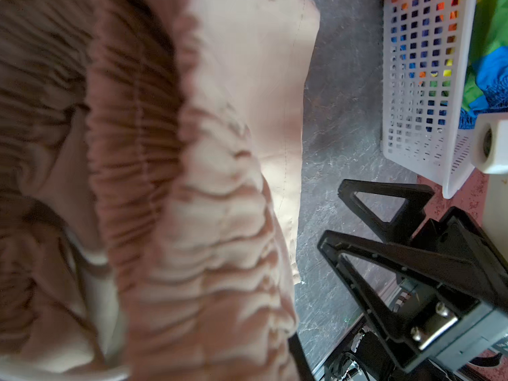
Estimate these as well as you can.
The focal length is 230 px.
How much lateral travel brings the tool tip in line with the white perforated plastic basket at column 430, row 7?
7.2 in right.
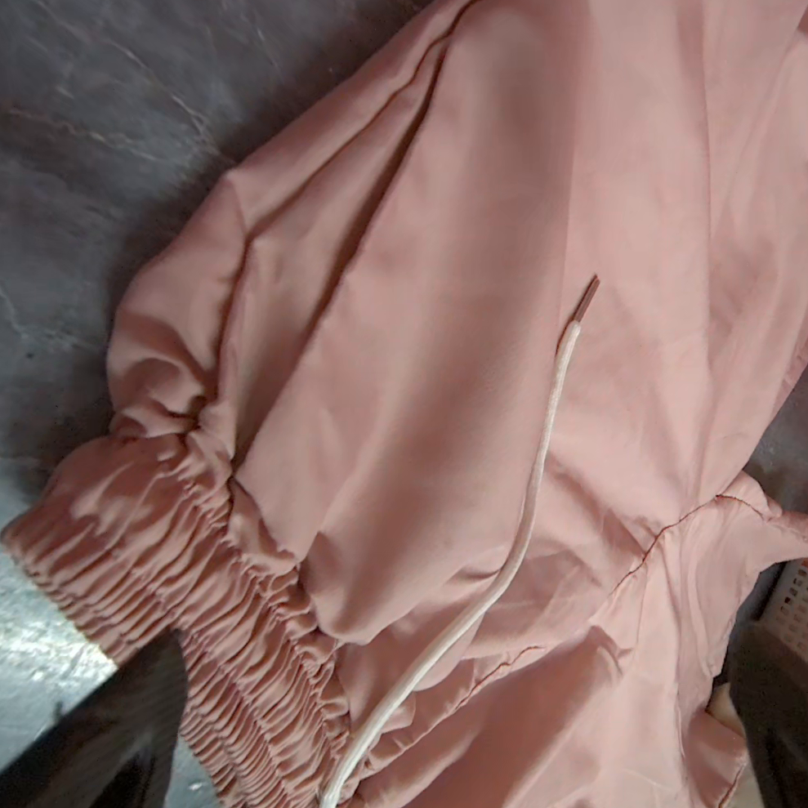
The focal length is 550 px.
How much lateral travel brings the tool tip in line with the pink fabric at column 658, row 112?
3.1 in right.
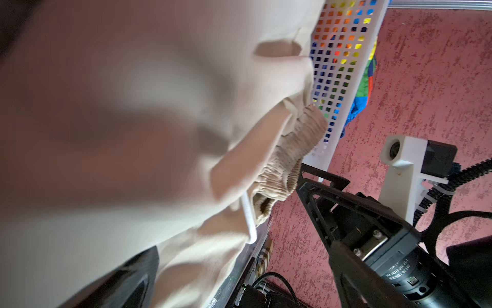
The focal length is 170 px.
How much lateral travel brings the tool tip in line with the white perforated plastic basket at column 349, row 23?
6.5 in right.
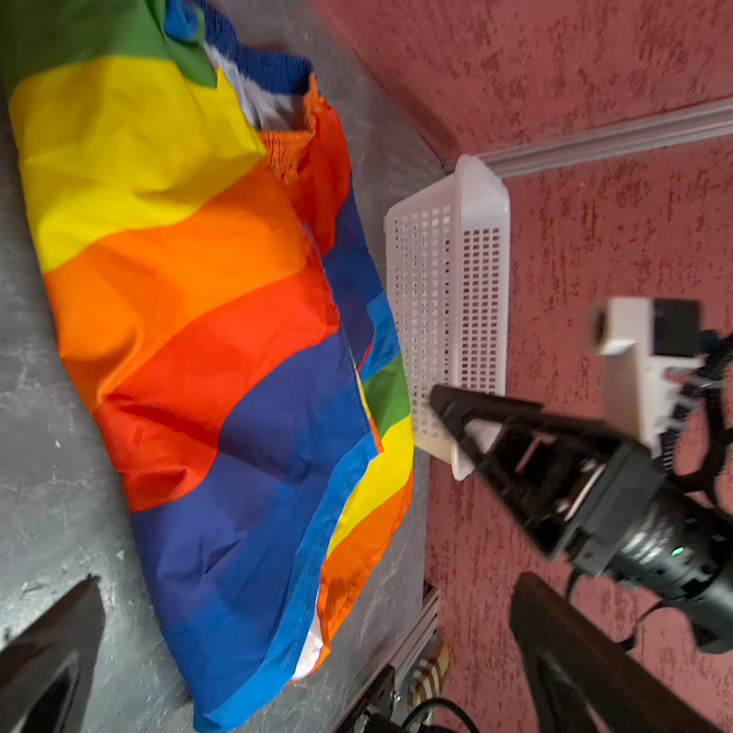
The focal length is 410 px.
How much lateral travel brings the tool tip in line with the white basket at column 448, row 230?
6.2 in right.
